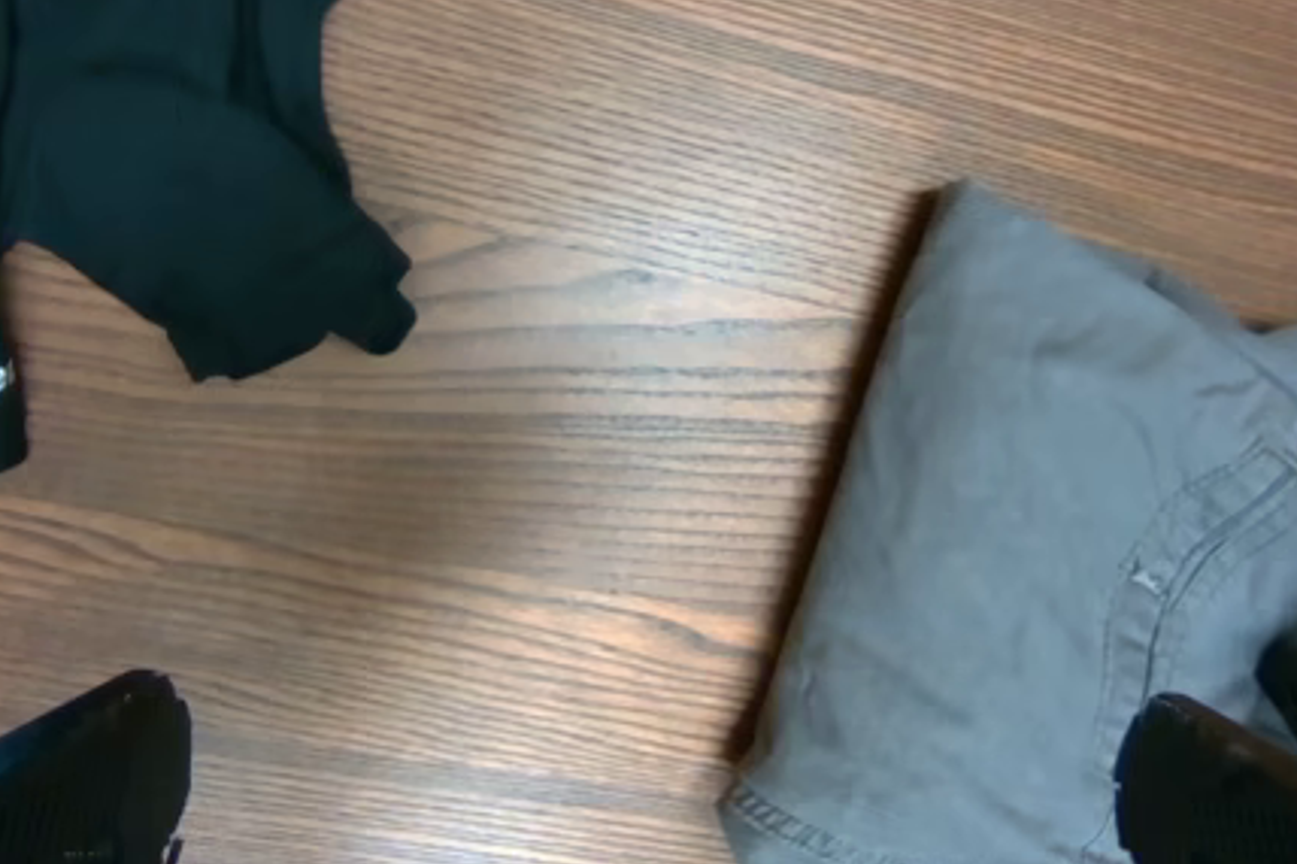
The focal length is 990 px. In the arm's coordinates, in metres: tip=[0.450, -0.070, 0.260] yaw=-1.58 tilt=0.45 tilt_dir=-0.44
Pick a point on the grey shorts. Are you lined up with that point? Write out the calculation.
Grey shorts: pixel (1153, 486)
Going straight down, the gripper lands at: (514, 436)
Error right in the picture ≈ 0.232 m
Error up in the picture ≈ -0.016 m
Picture right, in the arm's axes = (cos(yaw), sin(yaw)) = (cos(-1.58), sin(-1.58)) = (-0.009, -1.000)
Picture up, in the arm's axes = (-sin(yaw), cos(yaw)) = (1.000, -0.009)
Move = error right × picture right + error up × picture up = 0.232 × (-0.009, -1.000) + (-0.016) × (1.000, -0.009) = (-0.018, -0.232) m
Goal = tip + move = (0.450, -0.070) + (-0.018, -0.232) = (0.432, -0.302) m
Length of the move = √((-0.018)² + (-0.232)²) = 0.233 m
Lined up (within 0.02 m)? 0.233 ≥ 0.02, so no
